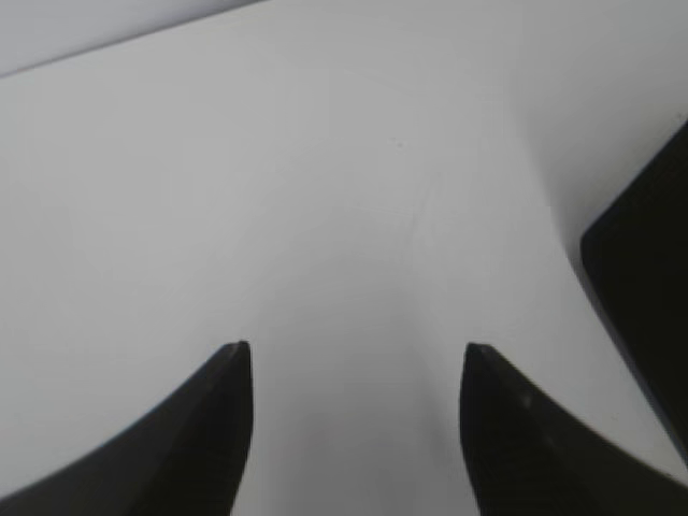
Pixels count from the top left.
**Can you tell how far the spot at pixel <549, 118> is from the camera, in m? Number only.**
0.339

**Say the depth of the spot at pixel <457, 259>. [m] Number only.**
0.299

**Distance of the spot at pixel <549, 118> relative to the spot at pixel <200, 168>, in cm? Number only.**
22.5

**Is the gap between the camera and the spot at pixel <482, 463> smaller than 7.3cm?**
no

